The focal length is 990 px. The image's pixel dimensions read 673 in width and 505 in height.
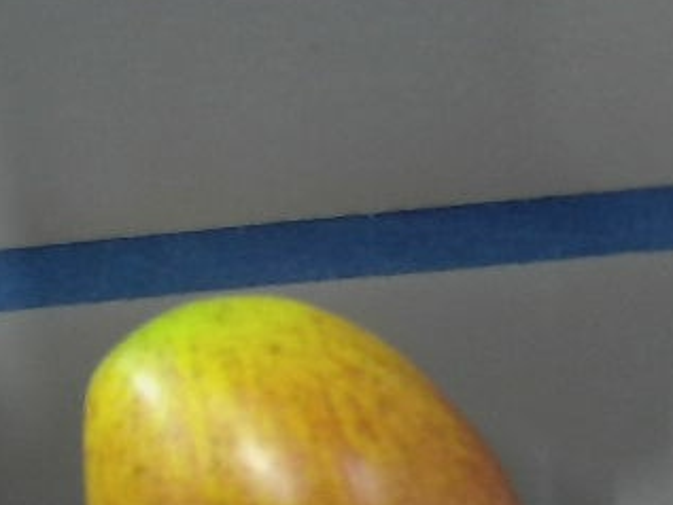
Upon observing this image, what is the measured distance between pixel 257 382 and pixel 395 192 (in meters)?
0.051

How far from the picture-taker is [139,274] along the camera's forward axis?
0.170m

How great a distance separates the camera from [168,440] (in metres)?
0.131

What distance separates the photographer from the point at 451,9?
0.167 meters

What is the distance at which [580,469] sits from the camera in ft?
0.591

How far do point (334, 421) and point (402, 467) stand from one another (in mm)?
11

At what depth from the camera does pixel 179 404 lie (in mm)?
133

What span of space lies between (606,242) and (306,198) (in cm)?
5.2

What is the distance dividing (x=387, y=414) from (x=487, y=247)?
49 millimetres

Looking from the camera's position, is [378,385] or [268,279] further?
[268,279]

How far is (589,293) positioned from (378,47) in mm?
56

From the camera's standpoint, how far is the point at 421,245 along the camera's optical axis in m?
0.173

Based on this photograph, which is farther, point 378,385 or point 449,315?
point 449,315

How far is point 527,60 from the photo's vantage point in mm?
169

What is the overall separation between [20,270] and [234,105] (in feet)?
0.152

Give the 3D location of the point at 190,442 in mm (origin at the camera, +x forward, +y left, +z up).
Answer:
(129, 19, -25)

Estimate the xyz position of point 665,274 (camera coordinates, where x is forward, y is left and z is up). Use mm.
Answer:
(176, -57, -4)

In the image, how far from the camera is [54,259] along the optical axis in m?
0.169

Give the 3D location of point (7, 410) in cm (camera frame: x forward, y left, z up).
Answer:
(17.2, 5.8, -2.8)

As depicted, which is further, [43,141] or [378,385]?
[43,141]

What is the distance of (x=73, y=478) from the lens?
175mm
